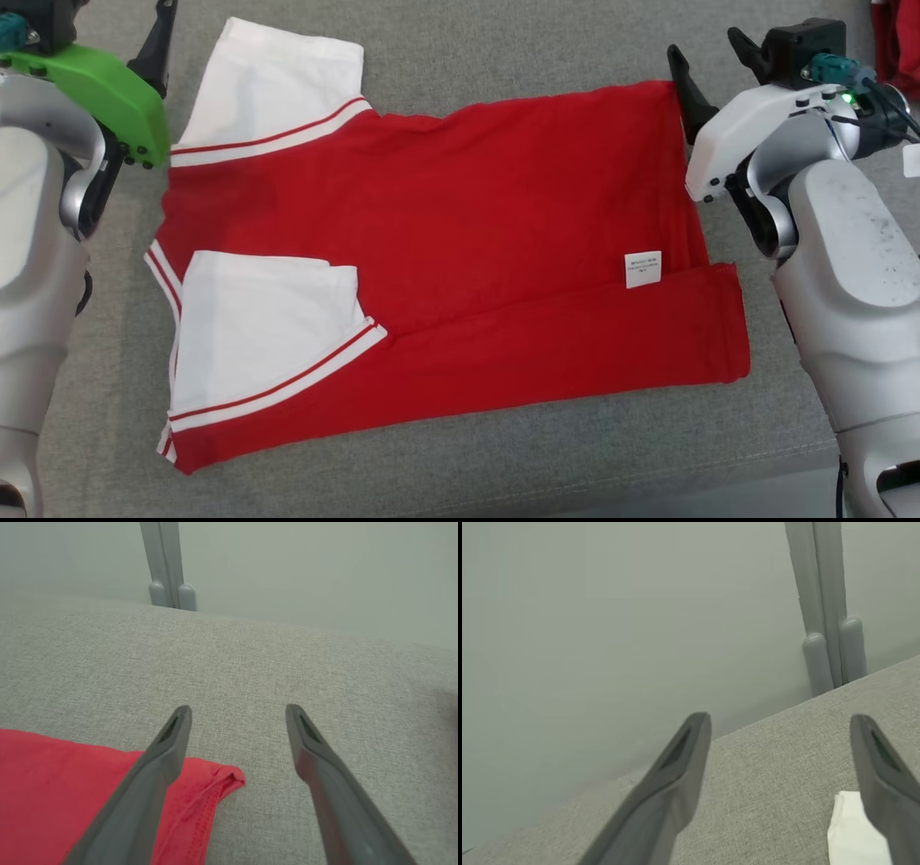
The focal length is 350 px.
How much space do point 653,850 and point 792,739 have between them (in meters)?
0.21

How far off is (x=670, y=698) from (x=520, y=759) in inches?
10.69

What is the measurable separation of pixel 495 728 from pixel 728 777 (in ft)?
1.55

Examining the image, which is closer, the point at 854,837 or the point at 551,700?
the point at 854,837

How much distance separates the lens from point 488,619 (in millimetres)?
489

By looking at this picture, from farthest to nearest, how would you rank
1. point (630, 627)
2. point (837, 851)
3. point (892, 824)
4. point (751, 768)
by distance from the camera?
point (630, 627), point (751, 768), point (837, 851), point (892, 824)

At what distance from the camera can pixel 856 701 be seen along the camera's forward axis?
26.4 centimetres

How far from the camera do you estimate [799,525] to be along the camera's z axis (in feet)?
1.47

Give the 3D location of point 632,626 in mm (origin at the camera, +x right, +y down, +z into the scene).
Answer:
(-76, -94, 515)

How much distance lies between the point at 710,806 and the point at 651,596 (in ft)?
1.08

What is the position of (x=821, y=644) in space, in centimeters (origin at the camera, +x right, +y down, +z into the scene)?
(22.0, -8.5, 56.1)

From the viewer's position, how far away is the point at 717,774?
10.33 inches

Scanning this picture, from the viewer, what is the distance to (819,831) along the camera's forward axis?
0.20 metres

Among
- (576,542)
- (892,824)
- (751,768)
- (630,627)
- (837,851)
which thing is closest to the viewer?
(892,824)

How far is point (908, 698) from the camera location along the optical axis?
0.798ft

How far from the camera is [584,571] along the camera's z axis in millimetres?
463

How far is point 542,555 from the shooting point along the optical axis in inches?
17.64

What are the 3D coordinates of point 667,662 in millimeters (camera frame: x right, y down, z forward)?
(-33, -48, 558)

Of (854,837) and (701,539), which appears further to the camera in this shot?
(701,539)

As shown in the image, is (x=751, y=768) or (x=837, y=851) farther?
(x=751, y=768)

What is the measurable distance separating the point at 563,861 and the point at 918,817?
0.26 meters

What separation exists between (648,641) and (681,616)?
2.45 inches

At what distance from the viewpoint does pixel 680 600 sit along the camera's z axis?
498mm
